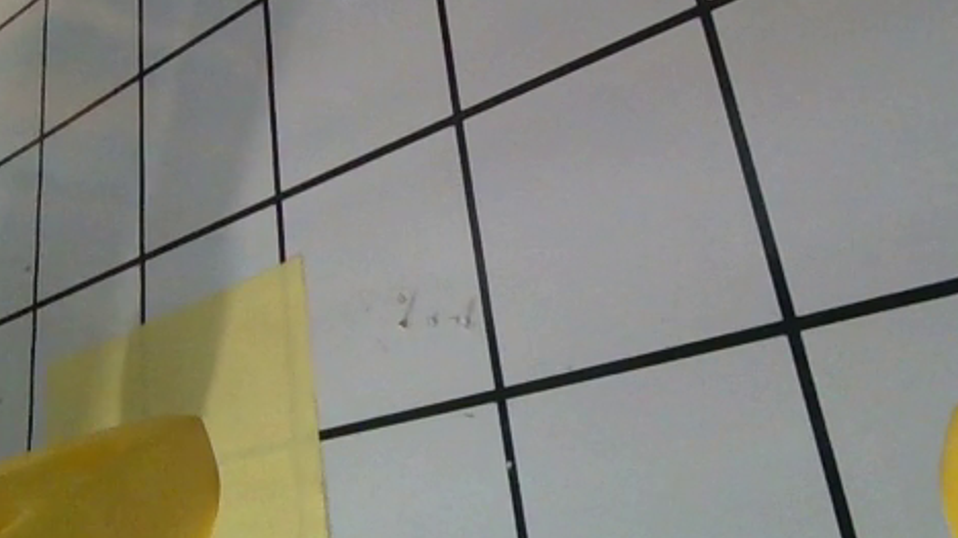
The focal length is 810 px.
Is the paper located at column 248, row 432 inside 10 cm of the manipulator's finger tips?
No.
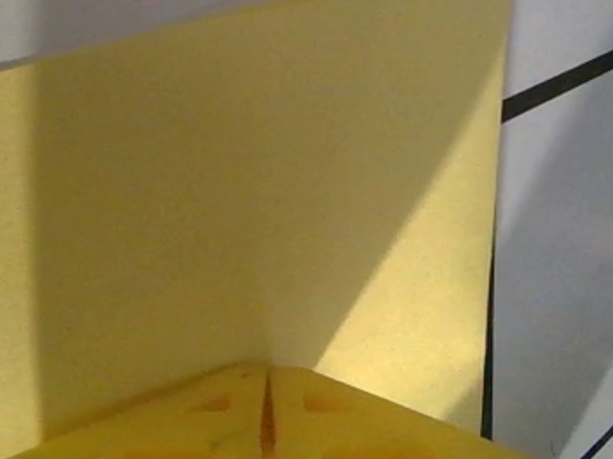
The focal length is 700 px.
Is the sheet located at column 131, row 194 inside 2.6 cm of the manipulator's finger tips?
No.
